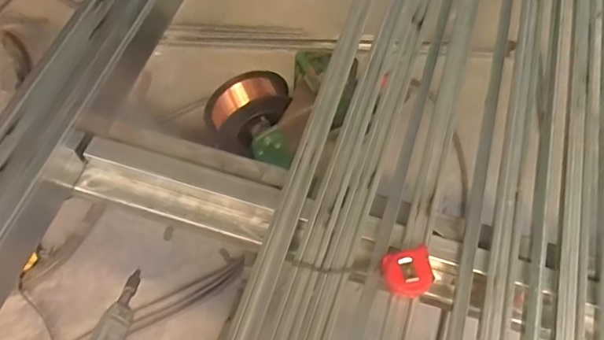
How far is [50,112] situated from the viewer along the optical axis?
0.880 m

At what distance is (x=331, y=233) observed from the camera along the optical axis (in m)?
0.781

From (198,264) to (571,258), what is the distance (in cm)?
107.5

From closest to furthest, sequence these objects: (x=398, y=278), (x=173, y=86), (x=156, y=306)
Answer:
(x=398, y=278) < (x=156, y=306) < (x=173, y=86)

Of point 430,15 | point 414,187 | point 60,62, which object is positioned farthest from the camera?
point 430,15

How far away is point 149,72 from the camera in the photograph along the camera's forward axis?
6.207 ft

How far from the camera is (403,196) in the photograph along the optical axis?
2.654ft

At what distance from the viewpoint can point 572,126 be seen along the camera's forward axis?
2.915ft

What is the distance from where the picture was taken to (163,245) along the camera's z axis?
5.185 feet

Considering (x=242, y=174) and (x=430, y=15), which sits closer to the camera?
(x=242, y=174)

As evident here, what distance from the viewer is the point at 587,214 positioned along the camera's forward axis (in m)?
0.807

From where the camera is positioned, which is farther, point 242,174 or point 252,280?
point 242,174

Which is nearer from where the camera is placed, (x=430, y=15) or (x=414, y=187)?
(x=414, y=187)

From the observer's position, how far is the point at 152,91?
1.899 m

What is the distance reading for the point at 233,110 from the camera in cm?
141.4

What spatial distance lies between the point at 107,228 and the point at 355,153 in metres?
1.036

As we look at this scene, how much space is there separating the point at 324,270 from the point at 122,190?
0.385m

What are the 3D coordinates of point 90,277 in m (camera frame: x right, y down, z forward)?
(-0.652, 0.330, 1.541)

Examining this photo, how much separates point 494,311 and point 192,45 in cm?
155.3

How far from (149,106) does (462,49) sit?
1287 millimetres

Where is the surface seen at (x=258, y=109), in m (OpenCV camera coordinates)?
(-0.124, -0.171, 1.426)

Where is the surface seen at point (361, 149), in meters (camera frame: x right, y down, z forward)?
(0.101, -0.036, 0.856)

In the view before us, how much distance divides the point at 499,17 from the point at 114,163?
809 mm
